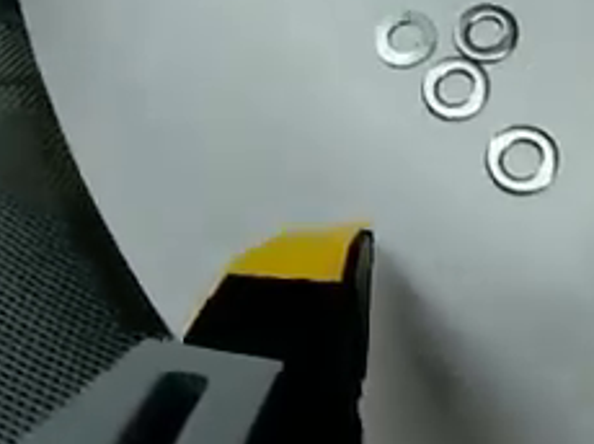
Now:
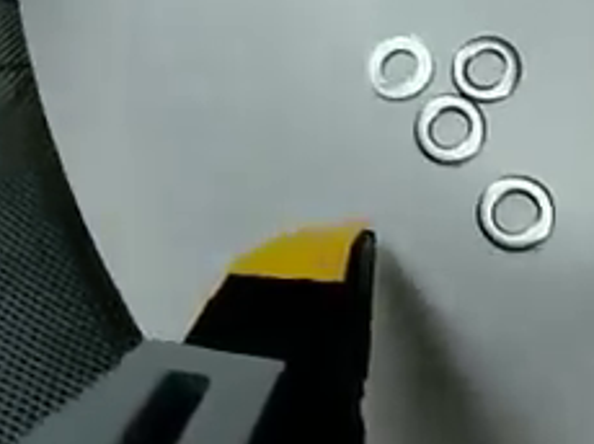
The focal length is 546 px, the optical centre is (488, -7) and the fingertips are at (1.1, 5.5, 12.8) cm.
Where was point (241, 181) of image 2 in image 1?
[253, 160]
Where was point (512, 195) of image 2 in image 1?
[517, 144]
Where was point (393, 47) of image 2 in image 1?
[397, 20]
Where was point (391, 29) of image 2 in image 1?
[393, 5]
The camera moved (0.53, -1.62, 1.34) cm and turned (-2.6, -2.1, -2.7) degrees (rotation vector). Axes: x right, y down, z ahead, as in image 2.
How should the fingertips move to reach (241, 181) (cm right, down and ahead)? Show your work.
Same point in image 1: (253, 160)
Lens distortion: too large to triangulate
Depth by eye ~ 14.4 cm
Right of the camera ~ -7.4 cm
Down from the camera ~ 5.6 cm
Offset = (right, down, depth) - fingertips = (-7.4, 5.6, 14.4) - (1.1, 5.5, 12.8) = (-8.5, 0.1, 1.6) cm
Between the fingers? no
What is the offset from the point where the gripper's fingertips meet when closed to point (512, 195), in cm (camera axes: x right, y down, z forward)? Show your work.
Same point in image 1: (517, 144)
Lens distortion: too large to triangulate
Depth by eye ~ 13.4 cm
Right of the camera ~ 0.6 cm
Down from the camera ~ 5.2 cm
Offset = (right, down, depth) - fingertips = (0.6, 5.2, 13.4) - (1.1, 5.5, 12.8) = (-0.5, -0.3, 0.6) cm
Between the fingers? maybe
